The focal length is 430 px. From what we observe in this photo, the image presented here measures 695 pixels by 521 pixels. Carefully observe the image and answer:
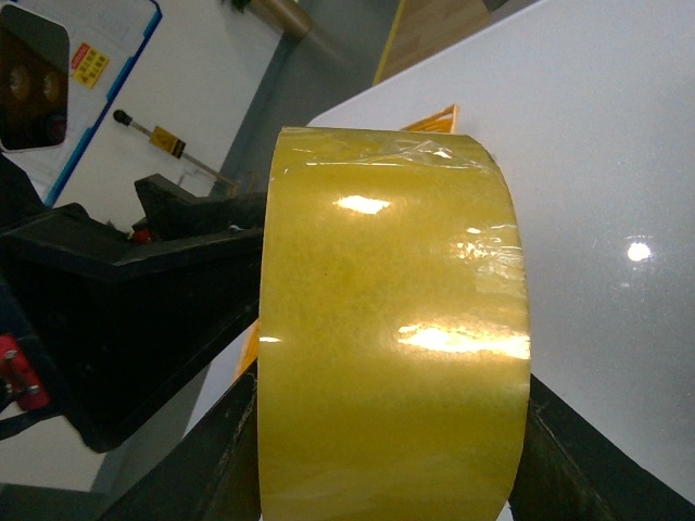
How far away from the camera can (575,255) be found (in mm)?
388

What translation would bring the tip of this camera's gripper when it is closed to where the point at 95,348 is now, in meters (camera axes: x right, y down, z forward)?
(-0.083, 0.002, 0.027)

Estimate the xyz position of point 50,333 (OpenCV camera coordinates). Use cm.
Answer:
(-8.0, 1.8, 11.6)

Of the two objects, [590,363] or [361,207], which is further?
[590,363]

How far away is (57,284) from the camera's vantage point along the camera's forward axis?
120 mm

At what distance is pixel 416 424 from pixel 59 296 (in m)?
0.105

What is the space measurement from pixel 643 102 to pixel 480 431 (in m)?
0.455

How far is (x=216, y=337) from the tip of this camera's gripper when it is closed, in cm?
5.7

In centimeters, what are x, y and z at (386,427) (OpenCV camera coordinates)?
(0.7, 2.7, 7.3)

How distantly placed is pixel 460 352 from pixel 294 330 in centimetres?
2.8

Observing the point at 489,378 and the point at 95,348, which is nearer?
the point at 489,378

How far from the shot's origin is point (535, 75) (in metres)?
0.521

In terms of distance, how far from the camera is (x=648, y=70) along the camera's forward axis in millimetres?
413

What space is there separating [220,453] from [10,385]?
8.7cm

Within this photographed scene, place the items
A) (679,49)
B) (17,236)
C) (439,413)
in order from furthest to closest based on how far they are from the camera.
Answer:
1. (679,49)
2. (17,236)
3. (439,413)

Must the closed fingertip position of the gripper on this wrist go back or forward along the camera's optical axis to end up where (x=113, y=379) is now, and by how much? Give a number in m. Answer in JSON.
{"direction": "forward", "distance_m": 0.031}

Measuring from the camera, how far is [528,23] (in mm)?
573

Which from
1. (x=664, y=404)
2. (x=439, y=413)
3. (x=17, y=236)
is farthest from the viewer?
(x=664, y=404)

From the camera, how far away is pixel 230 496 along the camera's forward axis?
66 mm

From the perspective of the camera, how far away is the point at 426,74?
70.0 centimetres

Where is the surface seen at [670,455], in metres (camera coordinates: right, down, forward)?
(0.211, 0.124, 0.279)

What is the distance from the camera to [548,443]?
2.73 inches

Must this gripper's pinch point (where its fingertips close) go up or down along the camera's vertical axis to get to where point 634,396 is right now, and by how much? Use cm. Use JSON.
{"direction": "down", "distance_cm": 7.2}

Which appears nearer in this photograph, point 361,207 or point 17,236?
point 361,207

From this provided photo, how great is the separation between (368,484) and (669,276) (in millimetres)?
348

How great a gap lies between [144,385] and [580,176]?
42.4 cm

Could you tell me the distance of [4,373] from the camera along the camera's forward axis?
11.4cm
